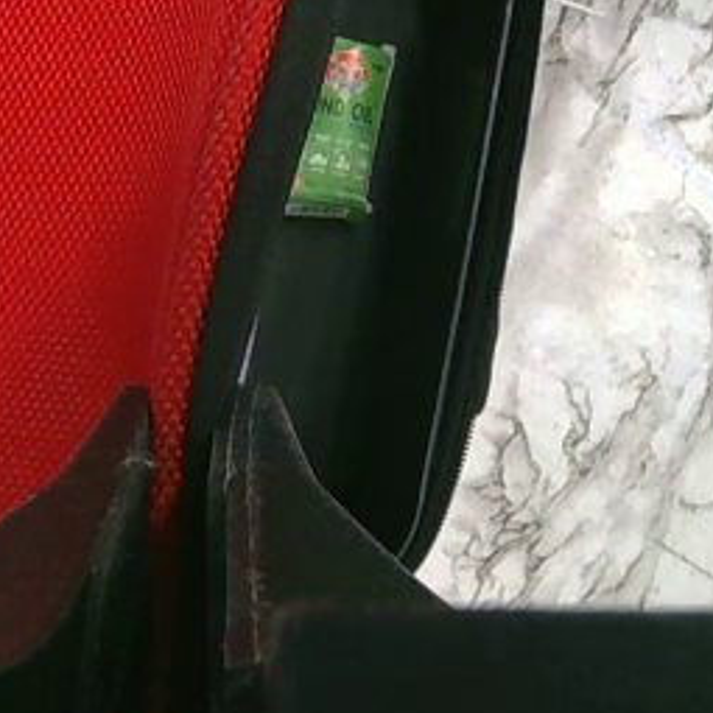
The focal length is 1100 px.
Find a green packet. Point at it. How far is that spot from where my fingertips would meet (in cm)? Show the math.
Where the fingertips would meet: pixel (194, 414), depth ≈ 14.9 cm
Green packet: pixel (334, 171), depth ≈ 36.6 cm
Forward = object depth − fingertip depth = 36.6 − 14.9 = 21.7 cm
Right of the fingertips ≈ 3.6 cm
Down from the fingertips ≈ -5.4 cm
Total distance = √(forward² + right² + down²) = √(21.7² + 3.6² + (-5.4)²) = 22.6 cm
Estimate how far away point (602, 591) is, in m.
0.40
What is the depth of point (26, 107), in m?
0.16
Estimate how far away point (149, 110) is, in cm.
14.8
